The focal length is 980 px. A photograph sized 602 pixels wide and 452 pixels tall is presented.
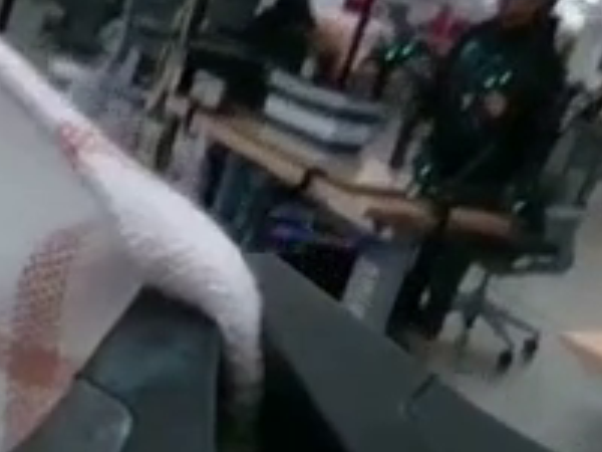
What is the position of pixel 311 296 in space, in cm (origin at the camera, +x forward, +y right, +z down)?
(9.5, 0.1, 0.7)

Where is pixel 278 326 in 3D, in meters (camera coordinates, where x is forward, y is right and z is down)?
(0.087, -0.002, 0.009)

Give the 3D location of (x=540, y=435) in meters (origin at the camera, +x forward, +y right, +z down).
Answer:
(3.831, 0.841, 0.750)

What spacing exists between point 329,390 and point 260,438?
1.3 cm

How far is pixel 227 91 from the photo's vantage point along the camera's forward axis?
164.57 inches

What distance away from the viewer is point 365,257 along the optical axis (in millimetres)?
3662

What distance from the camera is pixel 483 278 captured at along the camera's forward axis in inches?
190.35

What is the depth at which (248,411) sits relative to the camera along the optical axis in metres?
0.09

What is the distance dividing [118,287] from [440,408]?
0.04 meters

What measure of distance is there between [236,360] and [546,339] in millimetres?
4921

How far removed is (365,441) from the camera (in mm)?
69

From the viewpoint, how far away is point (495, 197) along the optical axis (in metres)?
3.87

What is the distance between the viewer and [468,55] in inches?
150.74

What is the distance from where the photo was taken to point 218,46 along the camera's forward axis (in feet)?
14.28

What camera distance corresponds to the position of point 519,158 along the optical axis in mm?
3845
